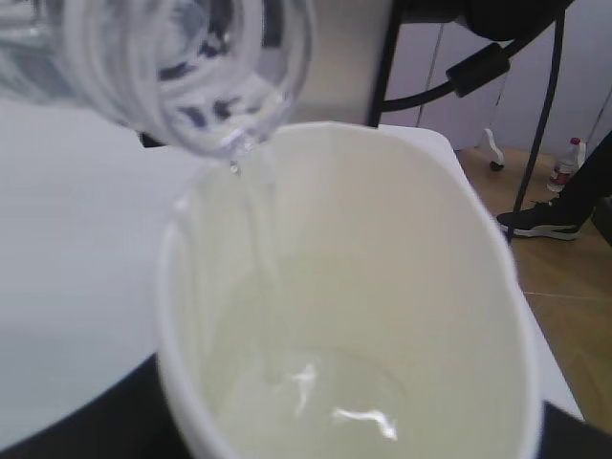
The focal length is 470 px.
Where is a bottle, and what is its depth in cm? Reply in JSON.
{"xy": [568, 164], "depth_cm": 219.4}
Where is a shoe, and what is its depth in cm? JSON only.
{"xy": [547, 219], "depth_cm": 187.8}
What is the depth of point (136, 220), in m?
0.363
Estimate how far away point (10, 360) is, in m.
0.252
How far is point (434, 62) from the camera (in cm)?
186.2
